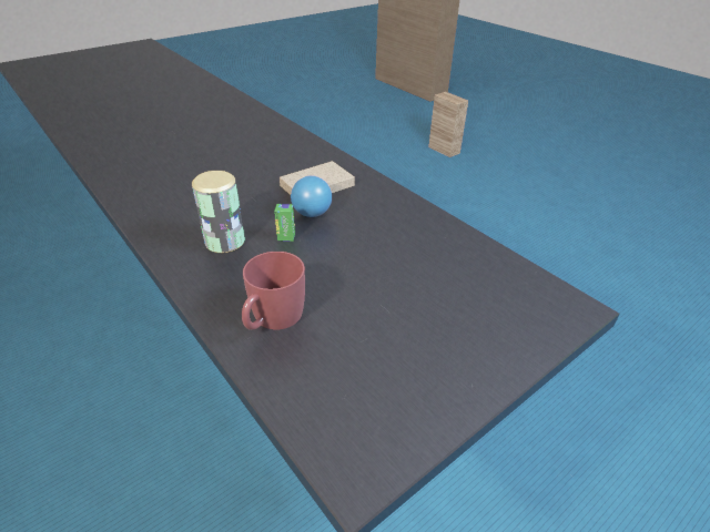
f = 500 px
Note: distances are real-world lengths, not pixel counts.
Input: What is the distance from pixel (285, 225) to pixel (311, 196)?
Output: about 72 millimeters
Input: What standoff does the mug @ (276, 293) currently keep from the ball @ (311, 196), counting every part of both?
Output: about 187 millimeters
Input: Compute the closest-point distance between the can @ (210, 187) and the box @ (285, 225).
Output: about 56 millimeters
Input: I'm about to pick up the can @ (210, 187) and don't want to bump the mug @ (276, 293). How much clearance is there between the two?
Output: about 128 millimeters
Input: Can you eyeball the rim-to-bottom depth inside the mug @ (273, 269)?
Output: about 75 millimeters
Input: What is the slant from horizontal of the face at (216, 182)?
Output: about 1 deg
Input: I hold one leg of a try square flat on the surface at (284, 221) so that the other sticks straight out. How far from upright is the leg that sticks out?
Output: about 90 deg
